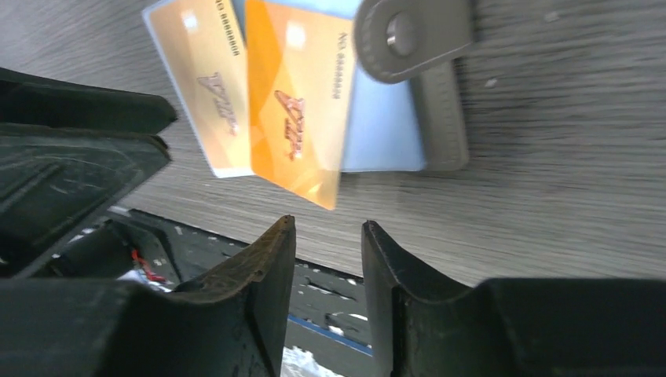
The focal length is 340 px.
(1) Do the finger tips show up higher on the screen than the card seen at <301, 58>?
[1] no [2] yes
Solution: [1] no
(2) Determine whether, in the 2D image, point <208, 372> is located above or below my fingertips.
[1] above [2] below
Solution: [2] below
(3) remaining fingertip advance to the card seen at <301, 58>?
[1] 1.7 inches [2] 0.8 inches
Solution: [1] 1.7 inches
